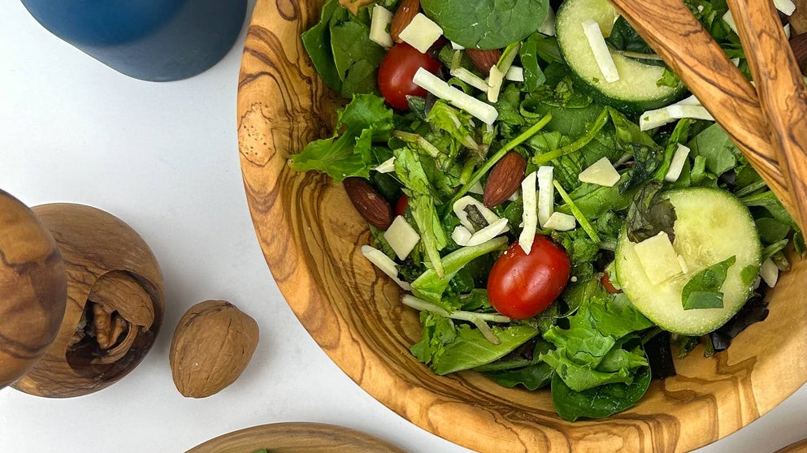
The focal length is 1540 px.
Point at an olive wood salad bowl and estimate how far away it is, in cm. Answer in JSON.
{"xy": [375, 308], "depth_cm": 53.8}
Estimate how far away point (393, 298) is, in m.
0.55
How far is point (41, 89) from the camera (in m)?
0.63
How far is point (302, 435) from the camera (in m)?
0.58
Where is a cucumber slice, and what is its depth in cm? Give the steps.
Position in the image: (698, 251)
Opposite edges: (648, 317), (744, 204)
Apparent span = √((744 − 648)² + (317 − 204)²) = 148 px
Physical span ≈ 5.0 cm
Distance = focal length × physical span ÷ apparent span = 1540 × 5.0 ÷ 148 = 52.0 cm
